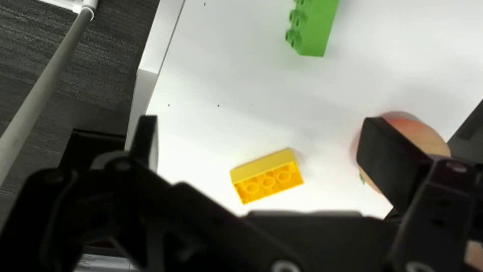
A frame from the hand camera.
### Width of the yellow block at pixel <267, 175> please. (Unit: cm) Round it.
4

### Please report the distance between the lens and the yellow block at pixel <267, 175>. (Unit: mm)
357

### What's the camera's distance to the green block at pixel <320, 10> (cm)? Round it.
27

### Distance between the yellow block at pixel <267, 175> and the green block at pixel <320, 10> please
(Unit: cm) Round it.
16

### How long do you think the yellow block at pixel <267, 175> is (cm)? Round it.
6

